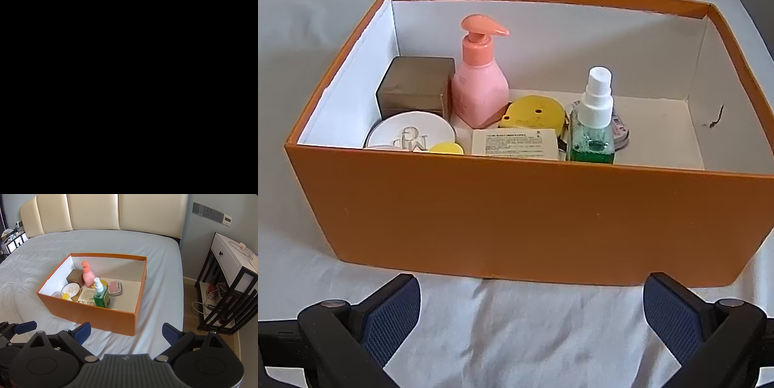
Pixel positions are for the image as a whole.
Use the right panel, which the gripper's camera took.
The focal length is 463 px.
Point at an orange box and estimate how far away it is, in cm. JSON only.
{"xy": [541, 219], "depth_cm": 25.5}
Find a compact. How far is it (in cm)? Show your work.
Position in the image: (410, 134)
Edges: (371, 131), (453, 131)
Apparent size = 453 - 371 = 82 px
Physical size ~ 6.8 cm
Depth = focal length * physical size / apparent size = 463 * 6.8 / 82 = 38.4 cm
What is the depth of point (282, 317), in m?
0.28
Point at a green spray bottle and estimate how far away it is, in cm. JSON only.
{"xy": [592, 123], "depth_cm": 29.4}
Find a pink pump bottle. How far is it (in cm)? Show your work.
Position in the image: (477, 80)
Edges: (454, 71), (501, 71)
Apparent size = 501 - 454 = 47 px
Physical size ~ 4.0 cm
Depth = focal length * physical size / apparent size = 463 * 4.0 / 47 = 39.4 cm
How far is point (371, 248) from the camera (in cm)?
29.2
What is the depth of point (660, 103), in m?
0.44
